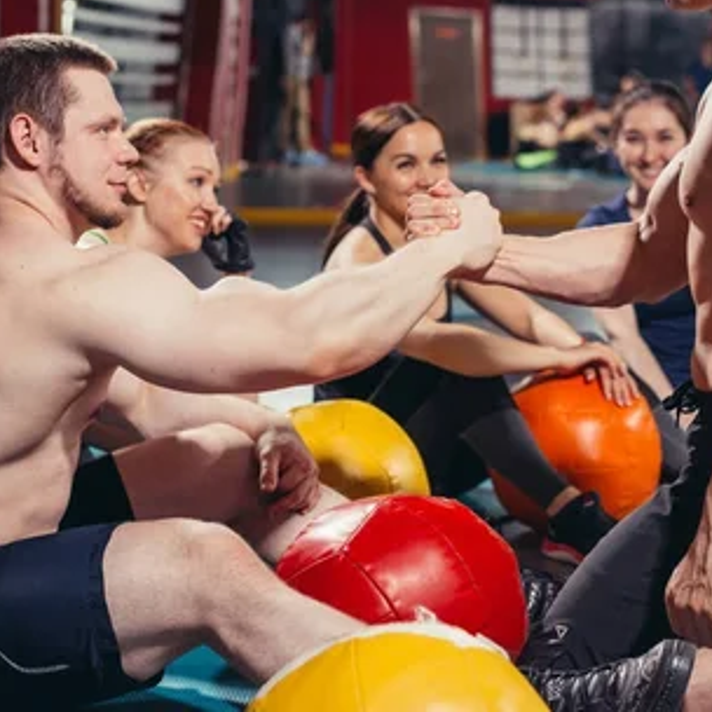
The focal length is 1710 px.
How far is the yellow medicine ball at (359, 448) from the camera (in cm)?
415.2
